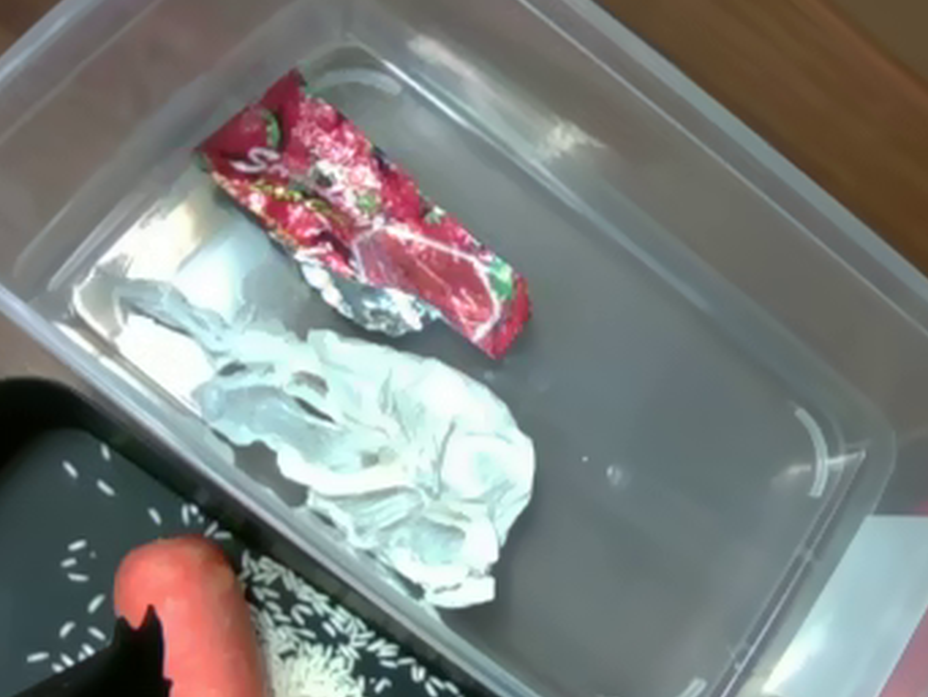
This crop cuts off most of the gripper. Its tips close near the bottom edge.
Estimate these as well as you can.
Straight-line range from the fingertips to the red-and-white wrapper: 11.0 inches.
